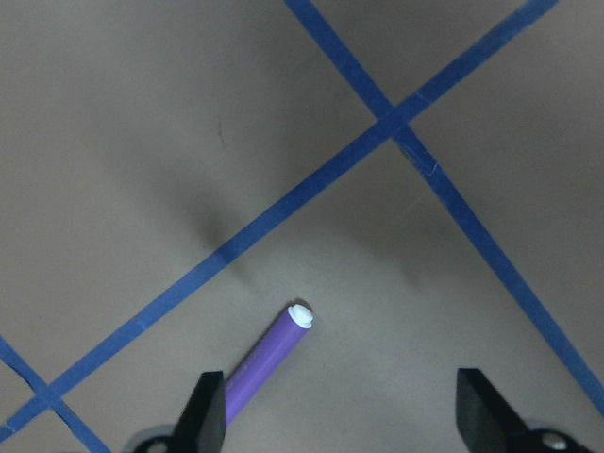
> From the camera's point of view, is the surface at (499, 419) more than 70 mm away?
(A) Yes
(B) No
A
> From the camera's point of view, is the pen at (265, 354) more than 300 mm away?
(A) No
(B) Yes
A
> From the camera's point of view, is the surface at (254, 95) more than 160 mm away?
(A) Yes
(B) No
A
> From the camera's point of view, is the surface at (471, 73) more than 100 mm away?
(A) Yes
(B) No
A
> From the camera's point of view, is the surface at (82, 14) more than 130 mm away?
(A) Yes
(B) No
A
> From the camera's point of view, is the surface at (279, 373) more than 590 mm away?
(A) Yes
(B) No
B
